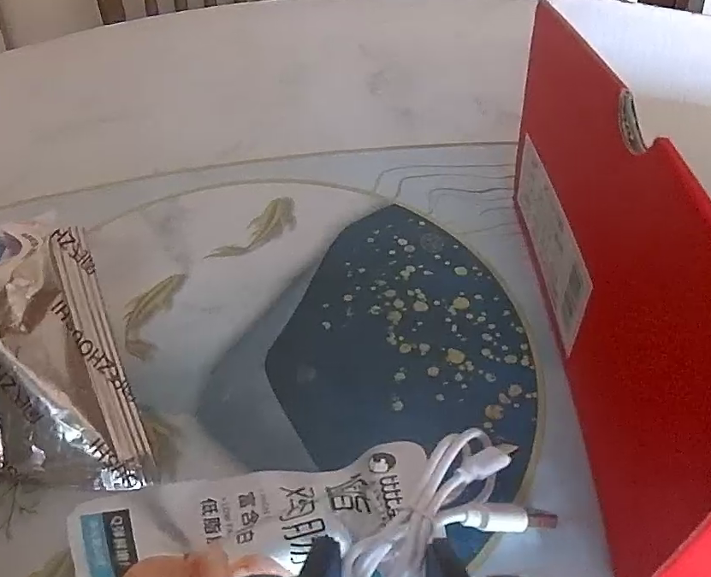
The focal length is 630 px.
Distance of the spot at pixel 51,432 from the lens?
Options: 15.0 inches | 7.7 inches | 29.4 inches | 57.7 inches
7.7 inches

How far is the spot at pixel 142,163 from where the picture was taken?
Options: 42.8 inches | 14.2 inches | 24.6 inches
14.2 inches

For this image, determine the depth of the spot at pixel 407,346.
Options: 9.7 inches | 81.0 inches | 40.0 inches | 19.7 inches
9.7 inches

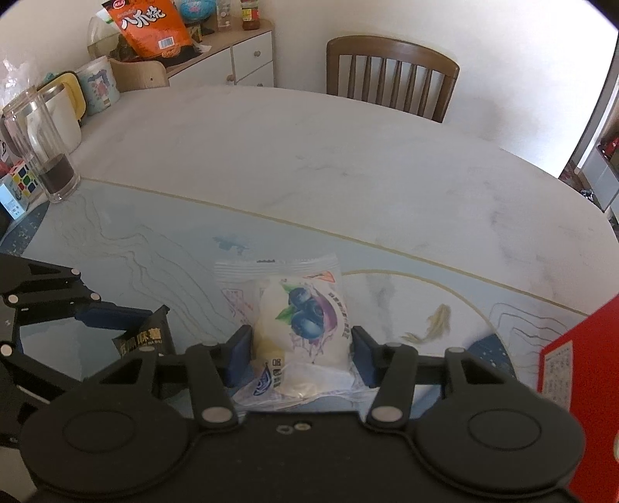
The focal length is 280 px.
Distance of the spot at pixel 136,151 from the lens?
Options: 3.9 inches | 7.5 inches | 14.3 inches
14.3 inches

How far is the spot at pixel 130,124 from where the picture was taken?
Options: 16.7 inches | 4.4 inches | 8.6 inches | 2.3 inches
16.7 inches

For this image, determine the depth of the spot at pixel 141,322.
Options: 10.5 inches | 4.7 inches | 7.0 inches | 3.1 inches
7.0 inches

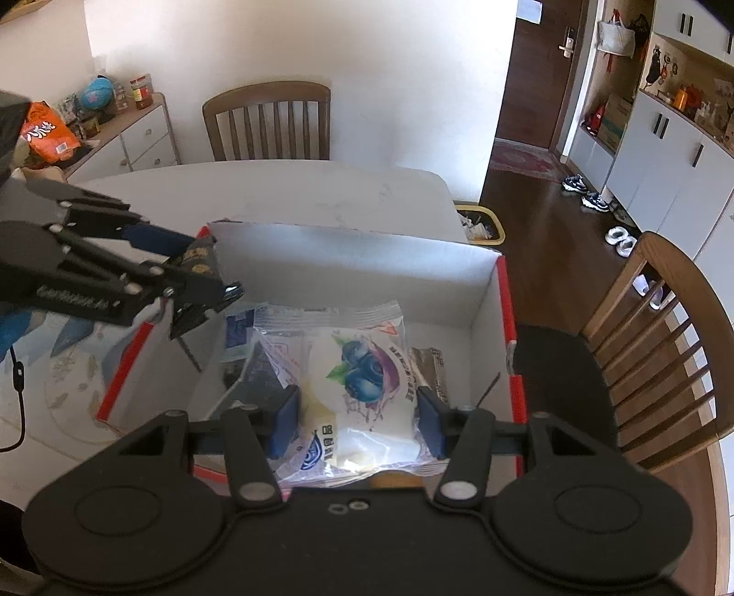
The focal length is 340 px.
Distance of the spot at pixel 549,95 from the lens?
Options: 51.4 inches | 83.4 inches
83.4 inches

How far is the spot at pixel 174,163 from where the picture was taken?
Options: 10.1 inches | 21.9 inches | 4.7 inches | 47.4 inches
47.4 inches

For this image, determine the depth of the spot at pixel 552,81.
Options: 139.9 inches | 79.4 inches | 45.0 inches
79.4 inches

